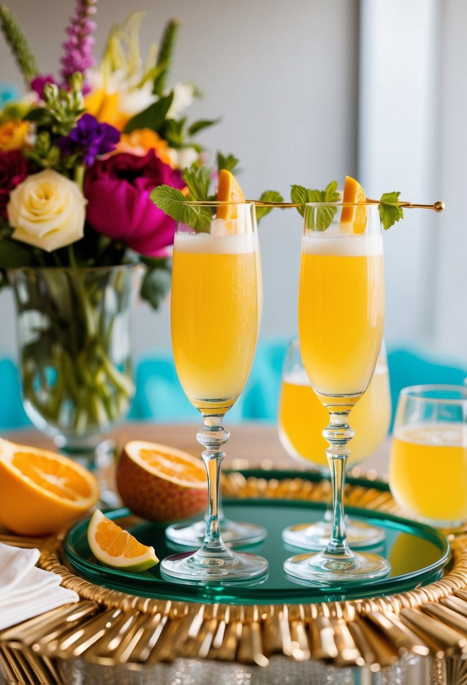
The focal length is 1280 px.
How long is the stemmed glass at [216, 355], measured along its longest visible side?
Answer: 21.4 cm
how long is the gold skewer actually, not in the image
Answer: 14.4 cm
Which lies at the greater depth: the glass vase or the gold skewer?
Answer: The glass vase
